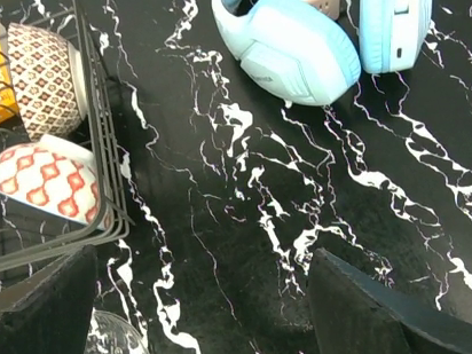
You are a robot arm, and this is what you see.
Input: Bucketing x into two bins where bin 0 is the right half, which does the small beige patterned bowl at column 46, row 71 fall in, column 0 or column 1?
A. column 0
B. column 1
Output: B.
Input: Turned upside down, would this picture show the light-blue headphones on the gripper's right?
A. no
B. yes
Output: A.
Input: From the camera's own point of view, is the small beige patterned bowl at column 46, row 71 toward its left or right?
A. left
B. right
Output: A.
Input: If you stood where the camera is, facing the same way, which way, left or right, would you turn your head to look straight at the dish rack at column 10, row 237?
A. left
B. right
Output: A.
